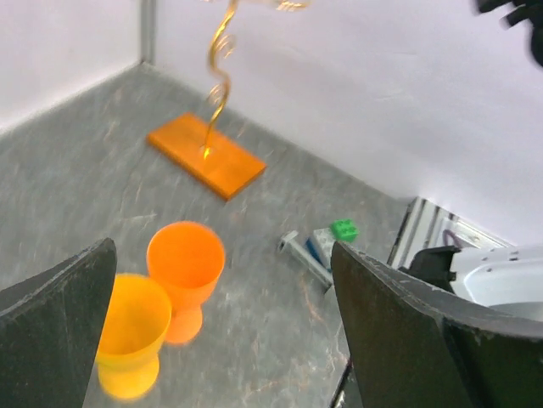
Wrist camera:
[INFO] the orange cup at column 185, row 251 left or right of hand: left
[INFO] the orange cup at column 185, row 251 offset from the fingertips along pointing direction (millimetres): 154
